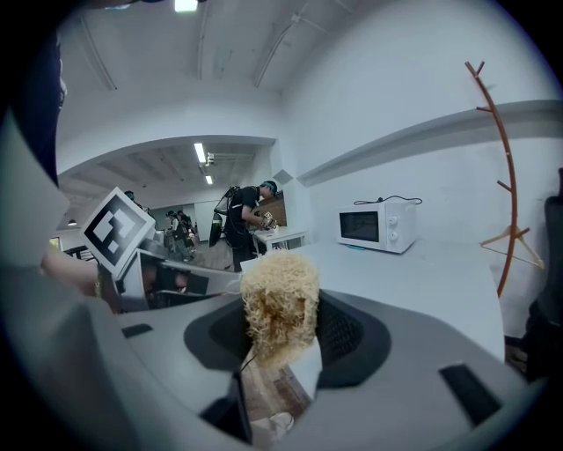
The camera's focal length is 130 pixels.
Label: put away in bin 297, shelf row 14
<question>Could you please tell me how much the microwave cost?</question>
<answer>I'm sorry, but the photo can't show what the microwave cost.</answer>
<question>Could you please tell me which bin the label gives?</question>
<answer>Bin 297</answer>
<question>How far away from the viewer does the point at (370, 194) sit?</question>
<answer>3.4 feet</answer>
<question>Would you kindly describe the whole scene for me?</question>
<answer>This is a wide-angle view from a gripper in a white-walled room, with a shaggy, straw-coloured object held between its dark jaws. A white microwave sits on a white table, and a brown branch-like stand is on the right. In the background, a person in dark clothes and a cap leans over another table.</answer>
<question>How far are the pale yellow scrubber at (278, 299) and the point at (237, 114) from each other?</question>
<answer>7.3 feet</answer>
<question>Camera-to-point at (285, 227) range?</question>
<answer>6.9 feet</answer>
<question>Estimate depth: the pale yellow scrubber at (278, 299).</question>
<answer>0.3 feet</answer>
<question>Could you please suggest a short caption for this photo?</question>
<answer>Gripper view of a bright workroom</answer>
